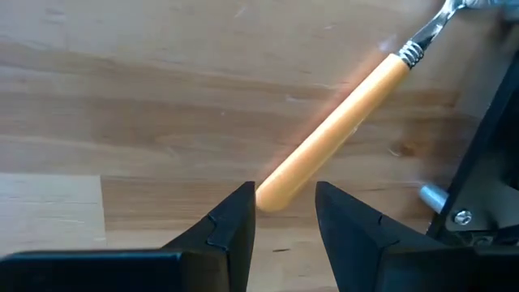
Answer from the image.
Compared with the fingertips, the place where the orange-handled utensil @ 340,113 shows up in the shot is higher.
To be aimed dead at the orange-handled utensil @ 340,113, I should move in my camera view up.
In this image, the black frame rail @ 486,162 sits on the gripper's right.
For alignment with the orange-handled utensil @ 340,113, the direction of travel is right.
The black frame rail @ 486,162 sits 5.5 inches from the camera.
